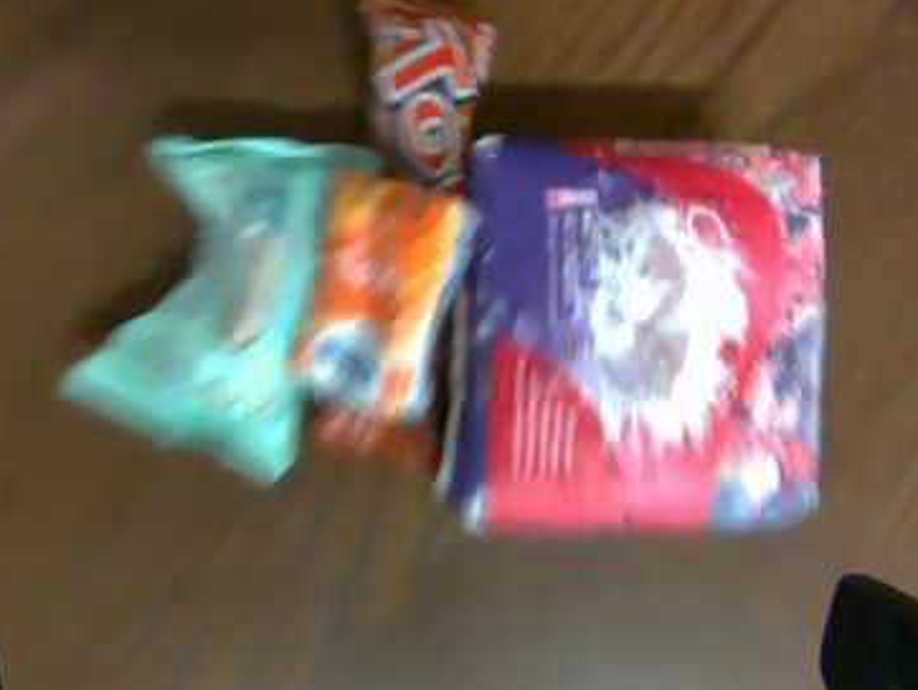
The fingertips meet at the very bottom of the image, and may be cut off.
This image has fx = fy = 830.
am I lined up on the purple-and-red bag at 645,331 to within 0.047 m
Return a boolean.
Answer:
false
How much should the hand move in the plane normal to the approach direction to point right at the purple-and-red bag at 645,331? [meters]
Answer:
0.081 m to the right, then 0.028 m down
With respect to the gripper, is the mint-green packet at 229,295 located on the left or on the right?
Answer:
left
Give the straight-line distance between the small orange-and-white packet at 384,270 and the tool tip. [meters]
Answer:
0.176 m
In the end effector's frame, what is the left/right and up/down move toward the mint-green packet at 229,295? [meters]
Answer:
0.056 m to the left, then 0.025 m down
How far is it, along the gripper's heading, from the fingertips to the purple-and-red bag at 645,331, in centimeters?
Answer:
17.4 cm
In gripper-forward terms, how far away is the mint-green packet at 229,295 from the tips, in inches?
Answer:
7.8 in
